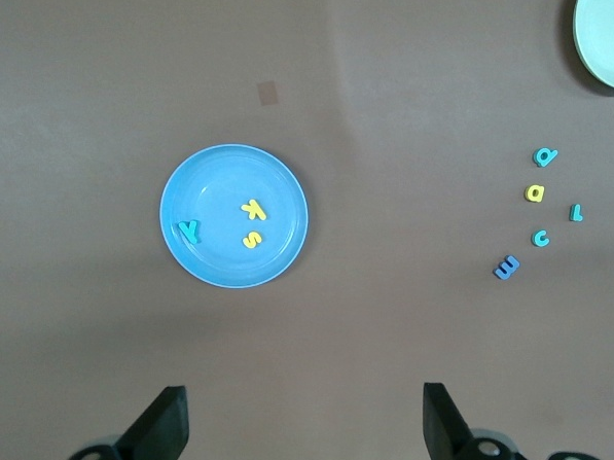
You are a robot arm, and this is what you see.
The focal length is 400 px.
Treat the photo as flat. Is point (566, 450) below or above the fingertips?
Below.
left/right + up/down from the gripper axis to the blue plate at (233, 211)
13 centimetres left / 7 centimetres up.
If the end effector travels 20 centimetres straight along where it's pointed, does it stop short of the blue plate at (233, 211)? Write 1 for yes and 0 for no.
1
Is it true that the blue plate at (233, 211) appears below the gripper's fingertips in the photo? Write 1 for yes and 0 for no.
0.
